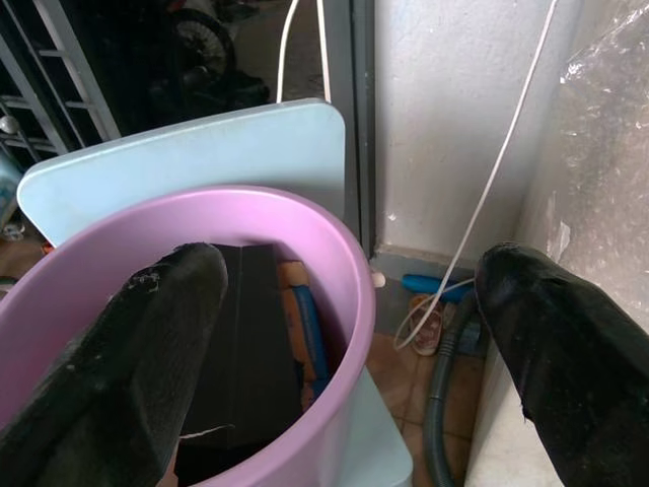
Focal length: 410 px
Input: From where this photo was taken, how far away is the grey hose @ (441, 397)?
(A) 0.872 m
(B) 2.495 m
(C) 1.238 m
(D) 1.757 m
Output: A
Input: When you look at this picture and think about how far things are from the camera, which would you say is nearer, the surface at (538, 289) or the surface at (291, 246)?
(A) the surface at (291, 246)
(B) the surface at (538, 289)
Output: B
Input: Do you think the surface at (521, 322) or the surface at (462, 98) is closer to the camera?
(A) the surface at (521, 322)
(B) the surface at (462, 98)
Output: A
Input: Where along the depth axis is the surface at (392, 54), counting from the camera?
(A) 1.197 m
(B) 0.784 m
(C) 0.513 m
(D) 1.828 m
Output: B
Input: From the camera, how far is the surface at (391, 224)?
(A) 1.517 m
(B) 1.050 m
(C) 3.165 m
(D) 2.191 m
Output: B
